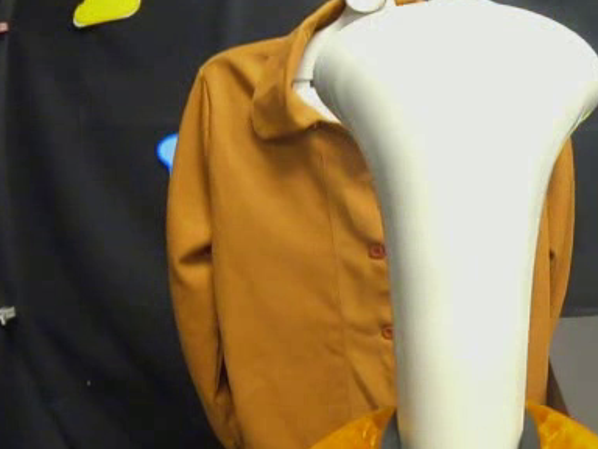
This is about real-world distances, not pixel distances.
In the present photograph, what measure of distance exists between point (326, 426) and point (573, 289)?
1.950 ft

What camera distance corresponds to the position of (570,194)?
45.6cm

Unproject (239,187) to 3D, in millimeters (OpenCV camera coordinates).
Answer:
(-63, -42, 527)

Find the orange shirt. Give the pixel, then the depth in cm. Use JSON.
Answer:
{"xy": [274, 262], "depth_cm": 52.4}

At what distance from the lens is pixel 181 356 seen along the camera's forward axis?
100.4cm

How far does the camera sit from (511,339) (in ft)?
0.351

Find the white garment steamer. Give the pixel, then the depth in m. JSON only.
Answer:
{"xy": [460, 231], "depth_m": 0.107}

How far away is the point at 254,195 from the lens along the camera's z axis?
525 millimetres

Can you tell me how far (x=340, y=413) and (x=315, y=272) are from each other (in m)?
0.181

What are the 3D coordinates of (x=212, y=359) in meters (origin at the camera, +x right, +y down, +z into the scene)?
(-0.107, 0.173, 0.565)

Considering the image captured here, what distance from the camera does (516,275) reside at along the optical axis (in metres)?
0.107

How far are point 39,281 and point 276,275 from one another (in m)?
0.815

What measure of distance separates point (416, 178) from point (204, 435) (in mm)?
1096

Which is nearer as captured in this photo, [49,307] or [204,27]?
[204,27]

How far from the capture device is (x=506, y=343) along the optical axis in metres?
0.107

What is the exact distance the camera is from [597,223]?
2.673ft

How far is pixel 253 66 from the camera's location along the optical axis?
520 mm

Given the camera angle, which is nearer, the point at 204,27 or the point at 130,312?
the point at 204,27

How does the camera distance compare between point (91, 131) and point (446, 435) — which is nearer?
point (446, 435)
